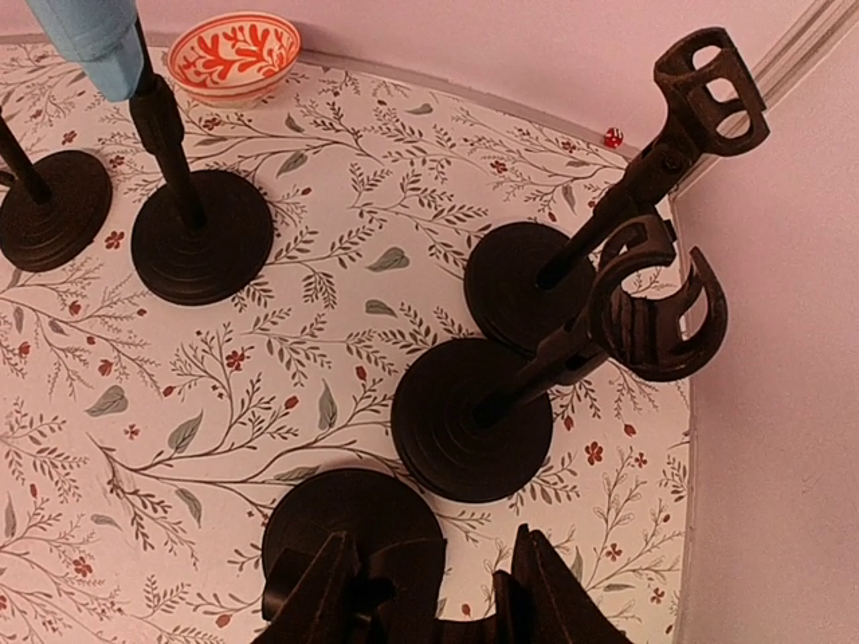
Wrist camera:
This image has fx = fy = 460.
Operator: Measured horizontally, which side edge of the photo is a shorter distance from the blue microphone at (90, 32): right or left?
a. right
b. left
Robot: b. left
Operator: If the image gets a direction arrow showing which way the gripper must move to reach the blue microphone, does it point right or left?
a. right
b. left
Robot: b. left
